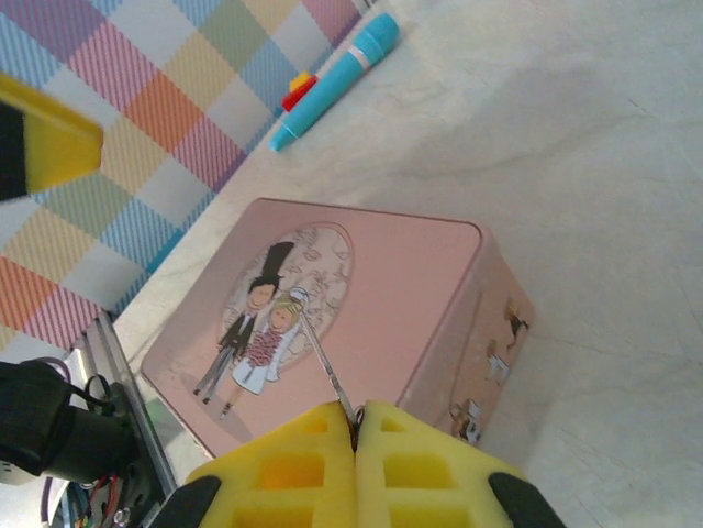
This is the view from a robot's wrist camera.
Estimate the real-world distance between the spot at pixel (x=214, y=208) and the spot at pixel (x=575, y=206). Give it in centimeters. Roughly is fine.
About 51 cm
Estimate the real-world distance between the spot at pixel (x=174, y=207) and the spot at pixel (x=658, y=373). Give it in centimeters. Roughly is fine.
About 69 cm
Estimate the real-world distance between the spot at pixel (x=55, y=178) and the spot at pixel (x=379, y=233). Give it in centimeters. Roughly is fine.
About 17 cm
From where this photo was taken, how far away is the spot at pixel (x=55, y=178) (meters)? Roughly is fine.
About 0.20 m
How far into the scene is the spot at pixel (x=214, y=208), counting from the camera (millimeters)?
About 655 mm
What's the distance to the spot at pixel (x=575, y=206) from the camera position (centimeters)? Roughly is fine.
About 29 cm
